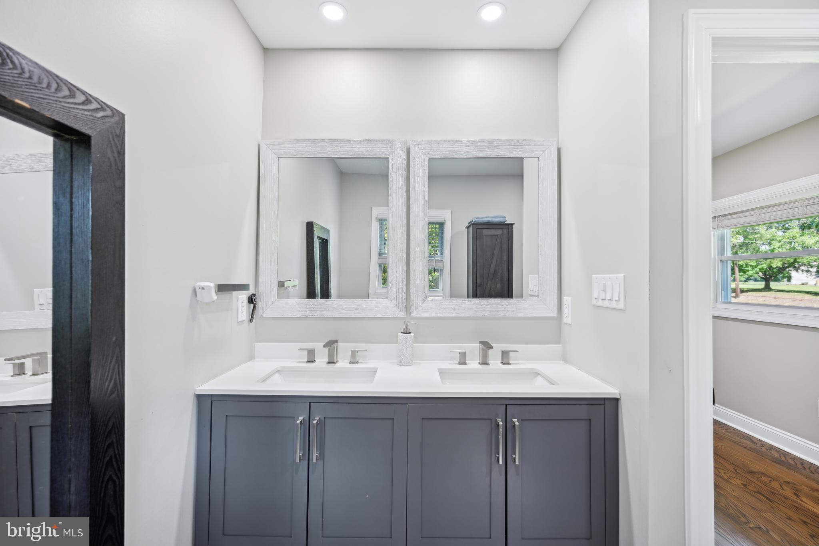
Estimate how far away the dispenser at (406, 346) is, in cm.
171.5
